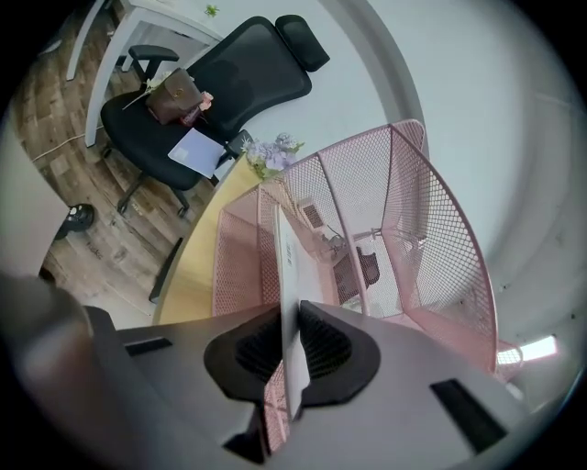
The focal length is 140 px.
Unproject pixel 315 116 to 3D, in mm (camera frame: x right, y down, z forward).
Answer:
(116, -682, 654)

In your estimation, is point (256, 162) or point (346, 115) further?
point (346, 115)

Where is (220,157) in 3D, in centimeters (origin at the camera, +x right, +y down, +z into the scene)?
(-35.1, -35.8, 55.4)

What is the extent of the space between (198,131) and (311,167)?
0.707 metres

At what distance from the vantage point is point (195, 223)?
0.515 feet

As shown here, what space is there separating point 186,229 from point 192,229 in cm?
81.4

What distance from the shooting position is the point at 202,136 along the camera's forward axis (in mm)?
491

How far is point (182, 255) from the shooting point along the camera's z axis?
124mm

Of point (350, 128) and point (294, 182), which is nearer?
point (294, 182)

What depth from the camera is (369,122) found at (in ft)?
2.067

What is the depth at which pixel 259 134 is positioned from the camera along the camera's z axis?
748 millimetres

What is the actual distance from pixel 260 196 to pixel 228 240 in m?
0.077

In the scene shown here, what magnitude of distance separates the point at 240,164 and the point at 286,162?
104 millimetres

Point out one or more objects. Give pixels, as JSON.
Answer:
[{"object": "desk organizer", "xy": [414, 212]}, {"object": "notebook", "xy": [288, 261]}]

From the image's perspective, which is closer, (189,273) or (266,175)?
(189,273)

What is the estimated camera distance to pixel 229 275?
0.160 metres

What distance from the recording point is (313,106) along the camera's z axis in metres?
0.615

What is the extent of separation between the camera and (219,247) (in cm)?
16.8
